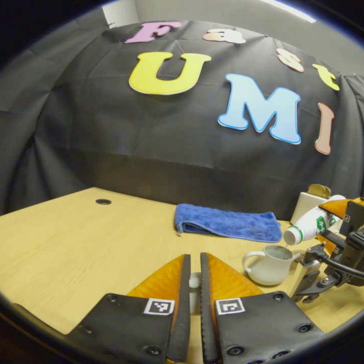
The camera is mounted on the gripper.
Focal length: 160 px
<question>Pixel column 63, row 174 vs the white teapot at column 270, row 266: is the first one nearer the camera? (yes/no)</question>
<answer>no</answer>
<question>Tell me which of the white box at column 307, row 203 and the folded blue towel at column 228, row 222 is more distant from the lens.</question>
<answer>That would be the white box.</answer>
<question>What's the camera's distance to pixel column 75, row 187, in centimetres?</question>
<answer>It's about 68.4 centimetres away.</answer>
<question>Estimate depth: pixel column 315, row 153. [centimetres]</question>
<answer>The depth is 60.5 centimetres.</answer>
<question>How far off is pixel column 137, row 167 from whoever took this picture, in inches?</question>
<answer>Roughly 26.3 inches from the viewpoint.</answer>
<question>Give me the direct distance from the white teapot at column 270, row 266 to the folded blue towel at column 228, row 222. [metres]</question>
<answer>About 0.270 metres.</answer>
